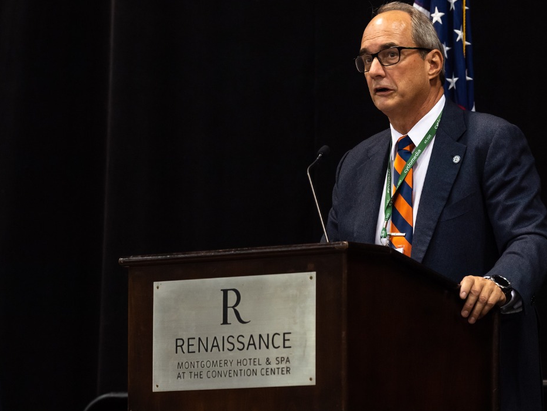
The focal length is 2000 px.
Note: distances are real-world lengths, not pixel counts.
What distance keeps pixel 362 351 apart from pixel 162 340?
1.73 ft

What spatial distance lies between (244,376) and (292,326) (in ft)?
0.50

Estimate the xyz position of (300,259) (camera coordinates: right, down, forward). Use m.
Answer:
(0.05, 0.10, 3.91)

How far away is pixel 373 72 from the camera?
5.33 metres

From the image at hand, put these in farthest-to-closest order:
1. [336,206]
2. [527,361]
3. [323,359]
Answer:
[336,206], [527,361], [323,359]

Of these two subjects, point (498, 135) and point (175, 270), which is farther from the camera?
point (498, 135)

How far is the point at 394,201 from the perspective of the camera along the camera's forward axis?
16.8 ft

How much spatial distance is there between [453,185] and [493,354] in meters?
0.67

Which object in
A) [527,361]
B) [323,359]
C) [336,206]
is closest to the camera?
[323,359]

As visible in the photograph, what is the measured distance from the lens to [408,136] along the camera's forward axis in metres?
5.36

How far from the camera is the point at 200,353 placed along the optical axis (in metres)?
4.07

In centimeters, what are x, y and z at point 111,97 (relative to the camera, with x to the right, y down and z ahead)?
(-68, -45, 837)

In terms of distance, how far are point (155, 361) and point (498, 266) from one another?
884mm

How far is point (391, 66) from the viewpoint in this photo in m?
5.33

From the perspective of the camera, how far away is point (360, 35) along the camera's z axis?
7.94 meters

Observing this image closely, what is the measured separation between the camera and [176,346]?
13.5ft

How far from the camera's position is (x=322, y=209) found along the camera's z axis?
26.1ft

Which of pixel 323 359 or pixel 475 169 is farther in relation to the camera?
pixel 475 169

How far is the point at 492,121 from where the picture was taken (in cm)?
513

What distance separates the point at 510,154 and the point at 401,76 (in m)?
0.47

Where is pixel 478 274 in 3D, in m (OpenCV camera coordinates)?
(0.51, 0.17, 4.98)

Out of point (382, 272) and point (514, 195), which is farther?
point (514, 195)

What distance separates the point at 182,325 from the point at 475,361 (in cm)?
67
